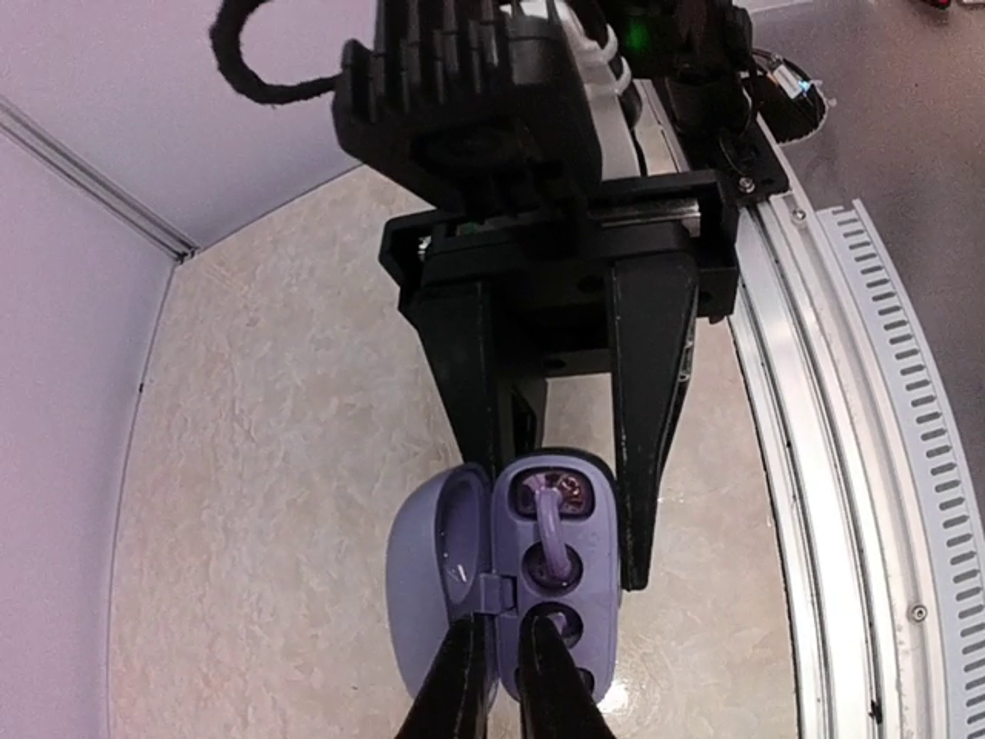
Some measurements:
### How far would my fingertips travel in a straight line to get to the purple-grey charging case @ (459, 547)? A rough figure will do.
0.02 m.

